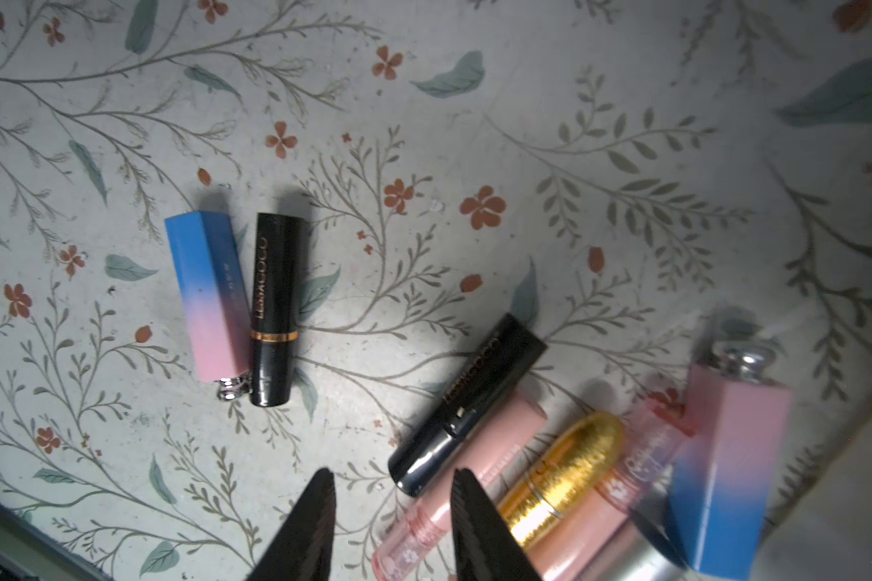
jaw tips to the gold glitter lipstick seen at (x=581, y=454) forward along the gripper's axis - 29mm
range to the black lipstick seen at (x=279, y=230) from gripper tips - 98mm
Euclidean distance to the lipstick tube seen at (x=511, y=349) from fingertips - 63mm
left or right from the jaws to the gold glitter lipstick seen at (x=581, y=454) - Right
